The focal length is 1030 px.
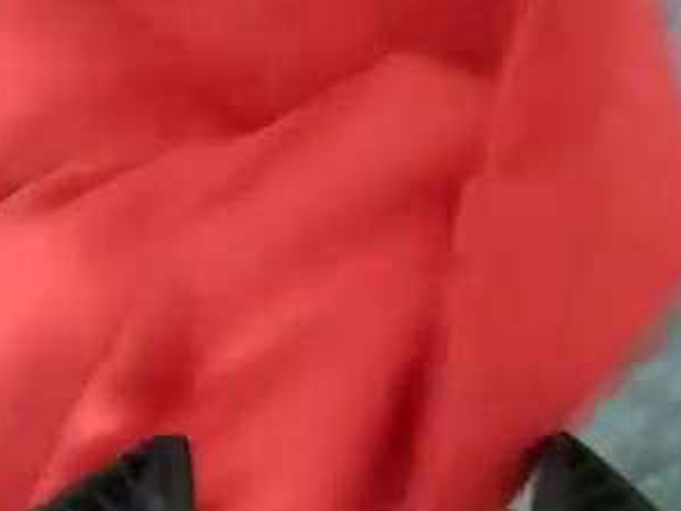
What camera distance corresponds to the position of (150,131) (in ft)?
0.508

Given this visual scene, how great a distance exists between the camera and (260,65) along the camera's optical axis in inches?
6.10

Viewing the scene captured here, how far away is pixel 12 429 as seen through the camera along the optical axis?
0.154m

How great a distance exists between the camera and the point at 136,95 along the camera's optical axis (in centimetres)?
15.4

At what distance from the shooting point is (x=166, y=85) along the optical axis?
0.154m

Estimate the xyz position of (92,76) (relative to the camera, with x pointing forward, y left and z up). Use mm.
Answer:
(152, 37, 26)

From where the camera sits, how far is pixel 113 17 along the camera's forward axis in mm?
152

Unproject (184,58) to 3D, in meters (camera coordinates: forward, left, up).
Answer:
(0.154, 0.023, 0.029)

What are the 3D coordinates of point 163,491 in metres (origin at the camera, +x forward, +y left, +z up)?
(0.119, 0.021, -0.028)

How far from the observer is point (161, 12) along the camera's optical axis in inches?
6.02

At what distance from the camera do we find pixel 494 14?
0.153 meters

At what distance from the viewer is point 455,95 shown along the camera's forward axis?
0.479 feet
